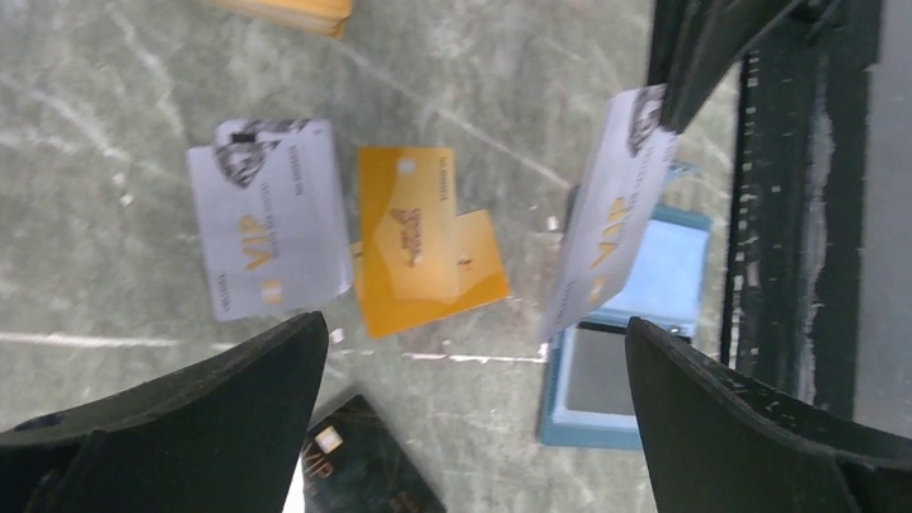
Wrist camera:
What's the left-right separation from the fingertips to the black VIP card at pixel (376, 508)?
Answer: Looks like 58mm left.
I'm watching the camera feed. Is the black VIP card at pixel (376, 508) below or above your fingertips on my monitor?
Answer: The black VIP card at pixel (376, 508) appears below the fingertips in the picture.
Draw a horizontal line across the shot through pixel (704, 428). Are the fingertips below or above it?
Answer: The fingertips appear above pixel (704, 428) in the shot.
